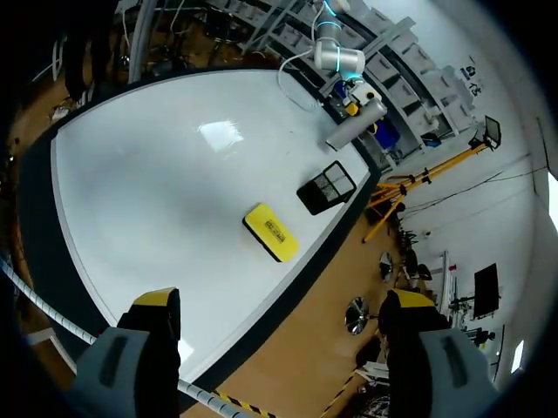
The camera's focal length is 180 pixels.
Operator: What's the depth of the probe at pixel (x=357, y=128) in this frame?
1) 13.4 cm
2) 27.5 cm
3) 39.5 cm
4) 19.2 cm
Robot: 3
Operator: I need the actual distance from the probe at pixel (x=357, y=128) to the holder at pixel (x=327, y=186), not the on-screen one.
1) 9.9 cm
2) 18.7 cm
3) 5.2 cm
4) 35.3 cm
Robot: 2
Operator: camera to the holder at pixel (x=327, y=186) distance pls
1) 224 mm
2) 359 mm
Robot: 2
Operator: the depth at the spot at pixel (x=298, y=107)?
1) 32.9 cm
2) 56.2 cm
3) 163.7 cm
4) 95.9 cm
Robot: 2
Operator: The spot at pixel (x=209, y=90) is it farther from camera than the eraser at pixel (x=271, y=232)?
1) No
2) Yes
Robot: 2
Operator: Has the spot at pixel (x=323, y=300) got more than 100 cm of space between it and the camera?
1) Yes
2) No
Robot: 1
